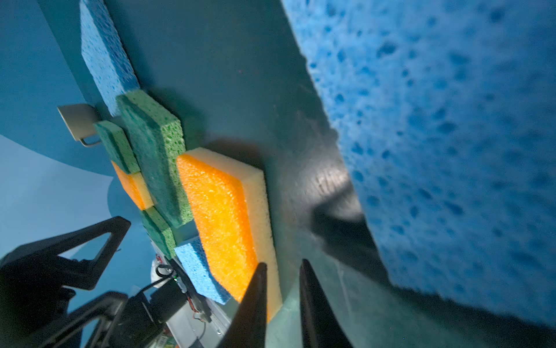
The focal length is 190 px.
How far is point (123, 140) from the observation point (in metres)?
0.305

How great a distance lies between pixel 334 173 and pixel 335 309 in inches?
3.24

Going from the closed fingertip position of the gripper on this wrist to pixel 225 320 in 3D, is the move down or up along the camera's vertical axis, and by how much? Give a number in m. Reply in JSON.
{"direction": "down", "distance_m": 0.185}

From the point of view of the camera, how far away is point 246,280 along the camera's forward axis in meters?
0.127

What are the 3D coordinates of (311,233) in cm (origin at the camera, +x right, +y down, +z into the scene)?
(1.8, 3.3, 10.2)

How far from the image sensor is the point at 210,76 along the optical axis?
10.8 cm

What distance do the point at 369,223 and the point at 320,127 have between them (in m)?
0.038

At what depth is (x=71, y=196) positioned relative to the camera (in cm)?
52.1

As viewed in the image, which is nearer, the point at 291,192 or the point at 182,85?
the point at 291,192

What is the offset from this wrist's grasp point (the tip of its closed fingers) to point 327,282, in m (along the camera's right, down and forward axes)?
(0.027, 0.009, 0.012)

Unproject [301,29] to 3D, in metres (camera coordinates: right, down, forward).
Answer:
(0.008, -0.041, 0.063)

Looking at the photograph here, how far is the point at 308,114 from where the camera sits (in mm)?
77

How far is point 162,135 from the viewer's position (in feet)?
0.486

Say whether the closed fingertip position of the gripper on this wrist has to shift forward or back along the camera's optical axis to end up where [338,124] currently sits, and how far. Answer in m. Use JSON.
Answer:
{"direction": "back", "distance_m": 0.029}

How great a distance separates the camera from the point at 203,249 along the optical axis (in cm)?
22.3

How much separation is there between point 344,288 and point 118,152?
0.359 metres

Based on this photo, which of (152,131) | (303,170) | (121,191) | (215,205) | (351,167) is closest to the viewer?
(351,167)

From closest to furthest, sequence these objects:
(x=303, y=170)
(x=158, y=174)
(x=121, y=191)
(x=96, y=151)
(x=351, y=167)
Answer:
(x=351, y=167) < (x=303, y=170) < (x=158, y=174) < (x=96, y=151) < (x=121, y=191)

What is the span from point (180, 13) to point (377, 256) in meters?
0.148

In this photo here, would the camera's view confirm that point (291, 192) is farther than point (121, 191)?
No

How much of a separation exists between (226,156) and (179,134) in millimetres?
57

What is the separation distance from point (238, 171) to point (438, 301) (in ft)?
0.322

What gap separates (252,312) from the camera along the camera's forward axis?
0.066m

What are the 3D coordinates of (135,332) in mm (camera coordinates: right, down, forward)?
(-271, 294, 369)

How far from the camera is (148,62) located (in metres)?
0.152

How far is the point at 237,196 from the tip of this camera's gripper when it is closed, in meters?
0.042

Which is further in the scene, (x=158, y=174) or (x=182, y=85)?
(x=158, y=174)
